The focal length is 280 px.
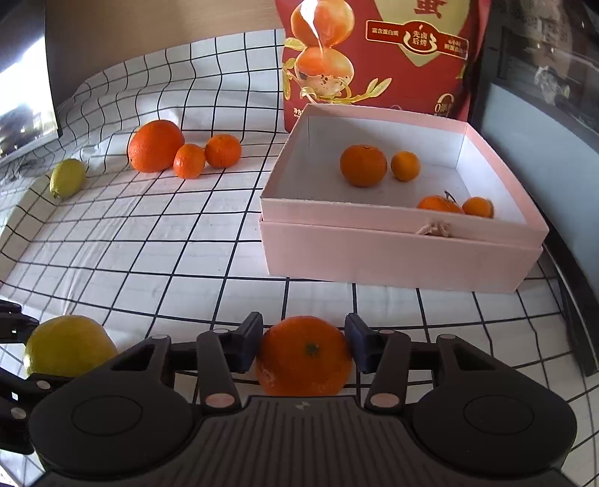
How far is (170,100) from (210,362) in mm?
425

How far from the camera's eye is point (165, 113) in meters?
0.35

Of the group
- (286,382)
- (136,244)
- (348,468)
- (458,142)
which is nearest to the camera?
(348,468)

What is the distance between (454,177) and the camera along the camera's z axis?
0.29 metres

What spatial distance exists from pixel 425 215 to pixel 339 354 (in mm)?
92

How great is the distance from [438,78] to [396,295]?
247mm

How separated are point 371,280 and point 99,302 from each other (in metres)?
0.22

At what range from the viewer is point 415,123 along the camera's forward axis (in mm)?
279

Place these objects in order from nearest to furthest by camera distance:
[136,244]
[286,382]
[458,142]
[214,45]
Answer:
[286,382] → [136,244] → [458,142] → [214,45]

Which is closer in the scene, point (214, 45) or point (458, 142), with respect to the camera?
point (458, 142)

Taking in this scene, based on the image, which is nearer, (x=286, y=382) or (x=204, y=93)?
(x=286, y=382)

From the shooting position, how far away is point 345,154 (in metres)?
0.27

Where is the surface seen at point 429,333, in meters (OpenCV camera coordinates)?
(0.084, 0.053, 0.165)

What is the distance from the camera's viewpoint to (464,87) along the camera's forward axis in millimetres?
244

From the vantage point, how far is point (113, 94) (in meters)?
0.35

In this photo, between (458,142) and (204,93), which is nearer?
(458,142)

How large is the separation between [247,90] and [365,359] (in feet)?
1.40

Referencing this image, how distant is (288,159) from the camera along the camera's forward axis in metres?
0.22

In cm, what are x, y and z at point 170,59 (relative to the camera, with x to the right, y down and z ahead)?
(-22.2, -32.7, 35.0)

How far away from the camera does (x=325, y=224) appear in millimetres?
163

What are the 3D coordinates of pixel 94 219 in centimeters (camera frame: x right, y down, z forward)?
(-25.4, -4.1, 27.4)

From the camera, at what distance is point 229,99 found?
36.8 cm

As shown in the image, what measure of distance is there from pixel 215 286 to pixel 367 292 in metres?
0.11
